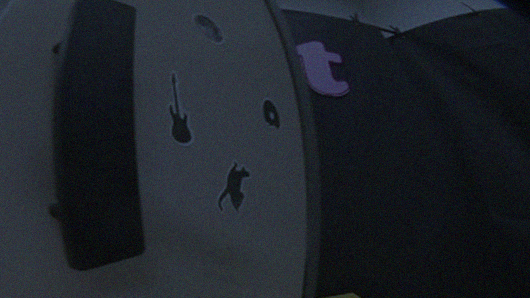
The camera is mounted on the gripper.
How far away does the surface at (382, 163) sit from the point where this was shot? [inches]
42.8 inches or so.

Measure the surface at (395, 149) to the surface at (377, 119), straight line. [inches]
My estimate is 5.5 inches.

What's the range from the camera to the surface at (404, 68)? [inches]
Its depth is about 48.0 inches.

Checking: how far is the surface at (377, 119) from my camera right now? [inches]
Approximately 44.1 inches.

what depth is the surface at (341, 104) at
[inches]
Roughly 42.9 inches.

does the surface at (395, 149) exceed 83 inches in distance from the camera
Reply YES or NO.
NO

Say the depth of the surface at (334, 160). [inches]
Depth: 41.1 inches.

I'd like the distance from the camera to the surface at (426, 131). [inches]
It's about 45.7 inches away.

